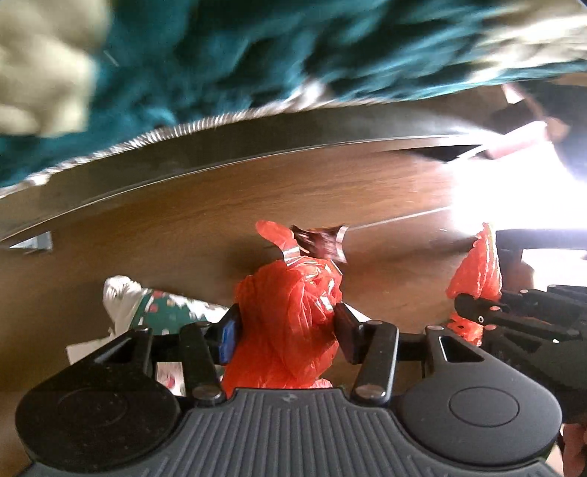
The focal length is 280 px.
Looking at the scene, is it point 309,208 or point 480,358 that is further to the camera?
point 309,208

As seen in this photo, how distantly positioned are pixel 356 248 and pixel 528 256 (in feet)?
0.941

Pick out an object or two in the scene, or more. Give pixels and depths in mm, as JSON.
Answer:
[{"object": "blurred teal fabric", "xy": [216, 50], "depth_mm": 51}, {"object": "red plastic bag", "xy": [291, 323], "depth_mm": 114}, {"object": "patterned paper wrapper", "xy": [165, 312], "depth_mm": 219}]

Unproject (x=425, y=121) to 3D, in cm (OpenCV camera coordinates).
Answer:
(11.9, -10.6, 21.6)

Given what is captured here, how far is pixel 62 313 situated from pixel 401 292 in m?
0.434

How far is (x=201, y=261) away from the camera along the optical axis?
0.290 m

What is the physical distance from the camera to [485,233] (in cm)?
18.1

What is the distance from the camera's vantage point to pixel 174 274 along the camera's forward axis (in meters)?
0.284

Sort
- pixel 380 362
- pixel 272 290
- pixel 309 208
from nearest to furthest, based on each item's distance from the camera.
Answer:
pixel 380 362 < pixel 272 290 < pixel 309 208

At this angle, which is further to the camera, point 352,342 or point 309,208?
point 309,208

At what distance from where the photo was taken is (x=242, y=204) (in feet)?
0.983

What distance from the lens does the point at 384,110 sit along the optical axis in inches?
8.17

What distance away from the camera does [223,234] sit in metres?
0.295

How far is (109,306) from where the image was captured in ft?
0.758

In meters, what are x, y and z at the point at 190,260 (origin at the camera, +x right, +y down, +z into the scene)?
(-0.111, 0.024, 0.288)

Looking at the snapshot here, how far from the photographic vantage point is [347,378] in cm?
30.3

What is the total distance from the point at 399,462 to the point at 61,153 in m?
0.121

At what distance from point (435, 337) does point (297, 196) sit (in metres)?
0.247
